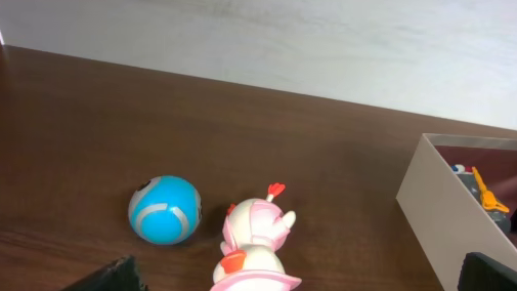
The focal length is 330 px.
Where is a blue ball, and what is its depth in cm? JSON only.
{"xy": [166, 203], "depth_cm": 26.4}
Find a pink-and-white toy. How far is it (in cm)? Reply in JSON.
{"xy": [253, 286], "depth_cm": 22.7}
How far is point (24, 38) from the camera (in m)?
0.594
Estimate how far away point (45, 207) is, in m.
0.311
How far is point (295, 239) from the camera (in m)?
0.327
